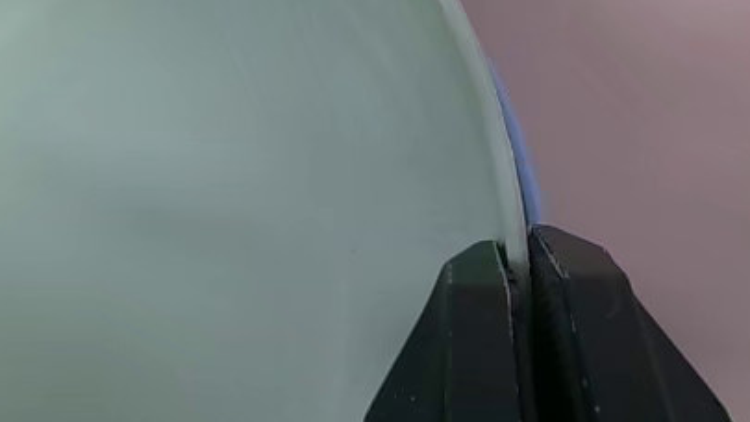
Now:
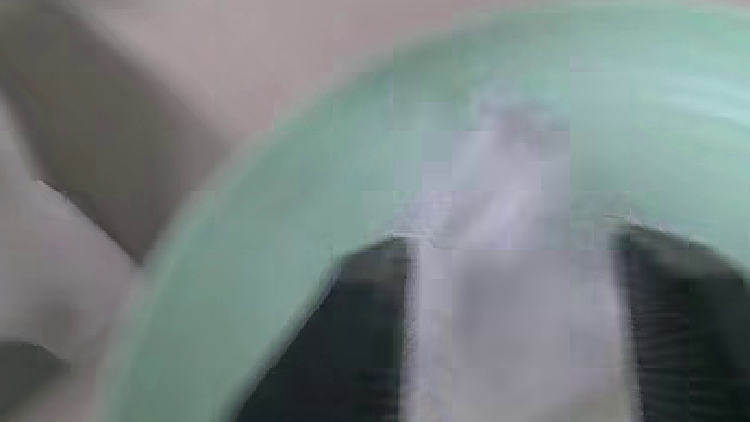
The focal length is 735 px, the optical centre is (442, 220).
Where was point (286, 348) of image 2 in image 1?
on the gripper
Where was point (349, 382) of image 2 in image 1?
on the gripper
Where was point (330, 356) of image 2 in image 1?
on the gripper
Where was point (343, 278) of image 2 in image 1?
on the gripper
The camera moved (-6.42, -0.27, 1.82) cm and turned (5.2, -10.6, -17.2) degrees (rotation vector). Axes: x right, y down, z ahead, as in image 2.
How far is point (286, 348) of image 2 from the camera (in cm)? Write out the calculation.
Match in image 1: it moves with the camera, so can't triangulate
Estimated depth ≈ 7.1 cm
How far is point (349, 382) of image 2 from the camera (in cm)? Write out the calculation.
Match in image 1: it moves with the camera, so can't triangulate
Estimated depth ≈ 6.7 cm
